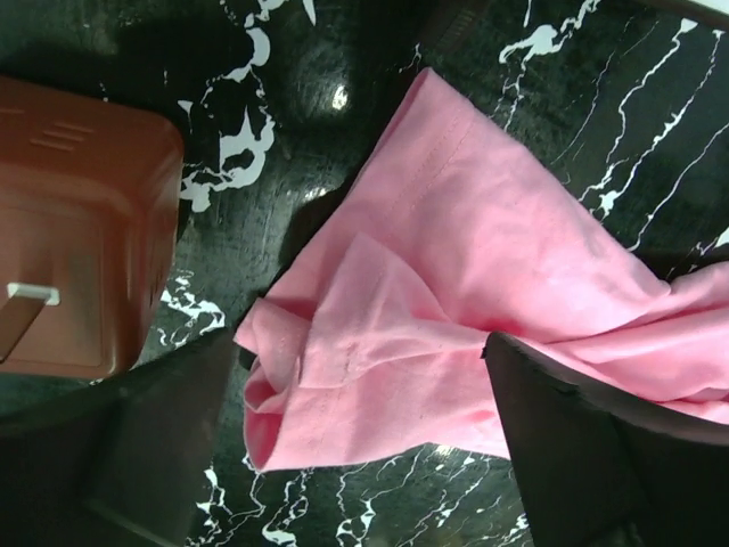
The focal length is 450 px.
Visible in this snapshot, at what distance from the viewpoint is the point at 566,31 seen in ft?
0.484

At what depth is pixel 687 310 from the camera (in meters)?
0.222

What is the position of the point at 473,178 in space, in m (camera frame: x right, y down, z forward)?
(0.037, -0.034, 0.153)

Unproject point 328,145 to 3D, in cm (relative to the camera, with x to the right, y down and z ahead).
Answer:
(-1.3, -4.6, 15.3)

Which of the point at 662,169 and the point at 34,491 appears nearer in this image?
the point at 34,491

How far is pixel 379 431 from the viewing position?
18.2 cm

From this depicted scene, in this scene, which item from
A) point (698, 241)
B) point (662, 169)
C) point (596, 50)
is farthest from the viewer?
point (698, 241)

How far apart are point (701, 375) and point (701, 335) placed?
5.6 centimetres

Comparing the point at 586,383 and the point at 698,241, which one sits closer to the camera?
the point at 586,383

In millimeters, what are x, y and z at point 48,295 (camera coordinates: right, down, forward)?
(-70, 4, 97)

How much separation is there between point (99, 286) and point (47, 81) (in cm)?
7.0

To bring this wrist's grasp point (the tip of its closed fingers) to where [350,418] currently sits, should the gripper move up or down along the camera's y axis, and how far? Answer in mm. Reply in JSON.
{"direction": "down", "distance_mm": 37}

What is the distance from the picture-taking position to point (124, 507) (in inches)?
3.26

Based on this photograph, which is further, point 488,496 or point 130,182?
point 488,496

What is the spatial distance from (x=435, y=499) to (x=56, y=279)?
307 mm

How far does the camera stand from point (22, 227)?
0.087m

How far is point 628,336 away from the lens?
212 mm

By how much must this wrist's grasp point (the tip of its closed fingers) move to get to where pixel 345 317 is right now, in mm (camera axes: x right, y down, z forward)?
(-5, -6, 3)

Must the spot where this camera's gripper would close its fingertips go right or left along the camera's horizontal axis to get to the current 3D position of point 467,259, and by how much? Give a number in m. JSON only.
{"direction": "right", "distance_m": 0.040}

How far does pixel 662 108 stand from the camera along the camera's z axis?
17.3 cm

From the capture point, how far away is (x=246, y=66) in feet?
0.437

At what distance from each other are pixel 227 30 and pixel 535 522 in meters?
0.157

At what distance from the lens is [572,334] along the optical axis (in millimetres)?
202

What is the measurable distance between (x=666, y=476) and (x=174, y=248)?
143 mm

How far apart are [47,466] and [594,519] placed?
0.092 meters

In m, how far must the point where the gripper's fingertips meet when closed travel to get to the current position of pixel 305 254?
0.043

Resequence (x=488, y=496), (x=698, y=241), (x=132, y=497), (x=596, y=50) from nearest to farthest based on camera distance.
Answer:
(x=132, y=497), (x=596, y=50), (x=698, y=241), (x=488, y=496)
